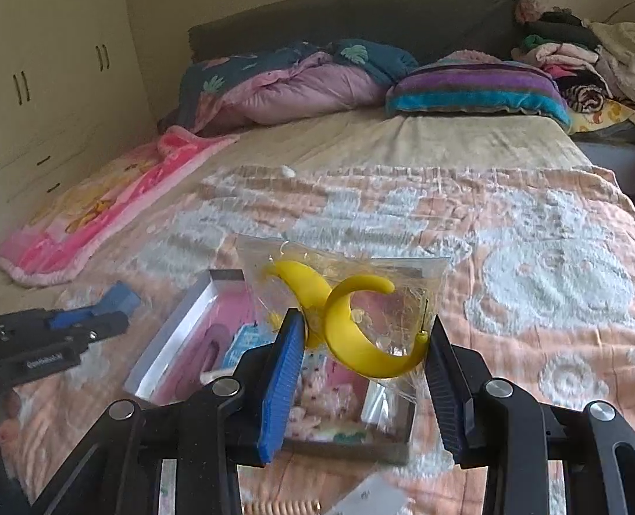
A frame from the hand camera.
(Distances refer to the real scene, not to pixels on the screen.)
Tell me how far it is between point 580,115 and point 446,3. Roughly 98.5cm
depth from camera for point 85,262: Roughly 70.0cm
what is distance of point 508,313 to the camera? Roughly 35.8cm
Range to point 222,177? Roughly 92.2cm
